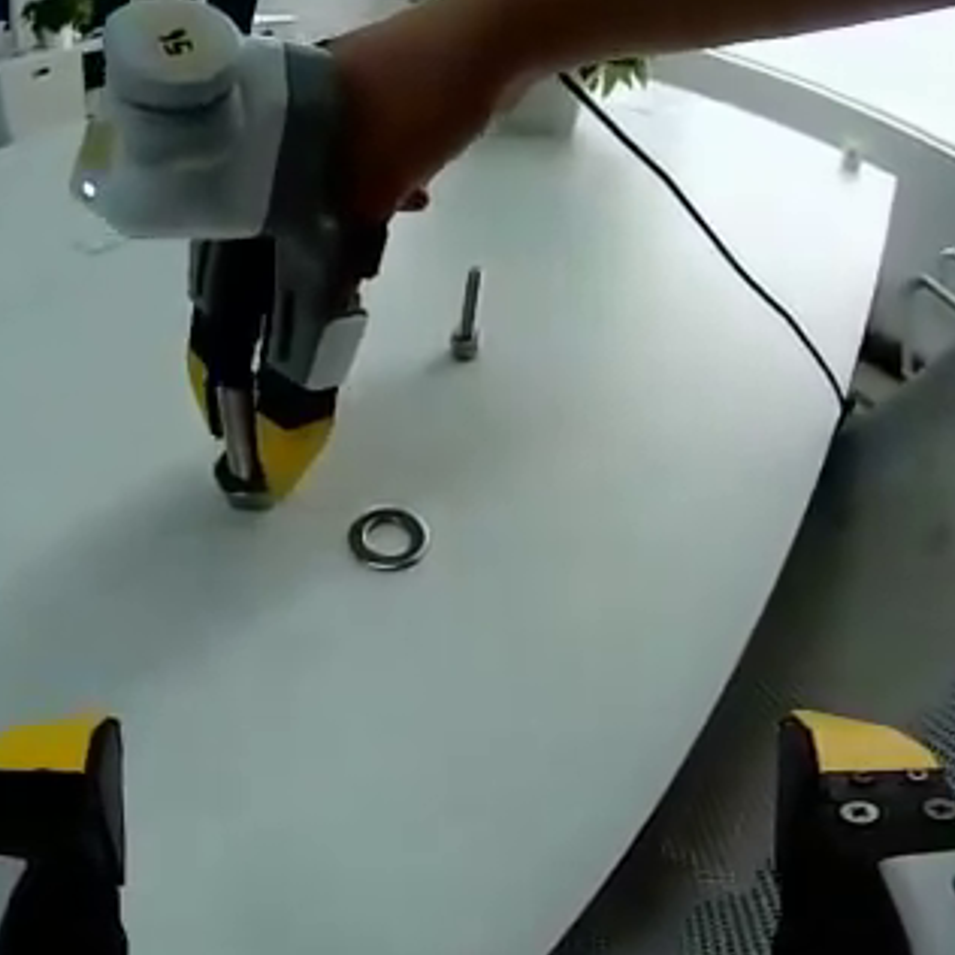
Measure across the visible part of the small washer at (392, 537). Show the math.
Real size ≈ 3.5 cm
Endpoints: (349, 537), (427, 537)
Apparent size = 427 − 349 = 78 px
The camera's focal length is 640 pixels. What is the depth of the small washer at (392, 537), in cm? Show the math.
Distance from the camera = focal length × real size ÷ apparent size = 640 × 3.5 ÷ 78 = 28.7 cm
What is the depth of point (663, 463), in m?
0.342
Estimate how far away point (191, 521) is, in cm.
28.2
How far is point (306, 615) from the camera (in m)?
0.251
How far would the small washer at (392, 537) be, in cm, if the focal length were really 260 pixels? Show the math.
Distance from the camera = focal length × real size ÷ apparent size = 260 × 3.5 ÷ 78 = 11.7 cm
